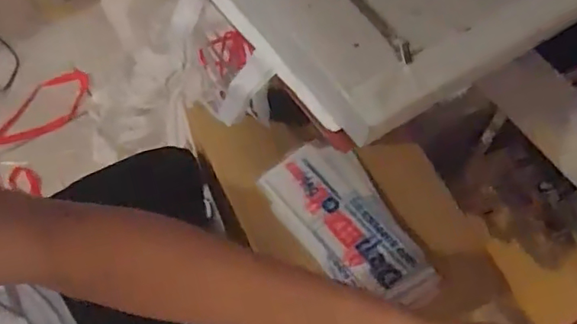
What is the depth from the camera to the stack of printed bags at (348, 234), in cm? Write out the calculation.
Edge pixels: (300, 146), (414, 304)
Real size across the line of sight ~ 29.0 cm
Size in the image = sqrt((414 - 300)**2 + (304 - 146)**2) = 195 px
Focal length ~ 550 px
Distance from the camera = focal length * real size / size in the image = 550 * 29.0 / 195 = 81.8 cm
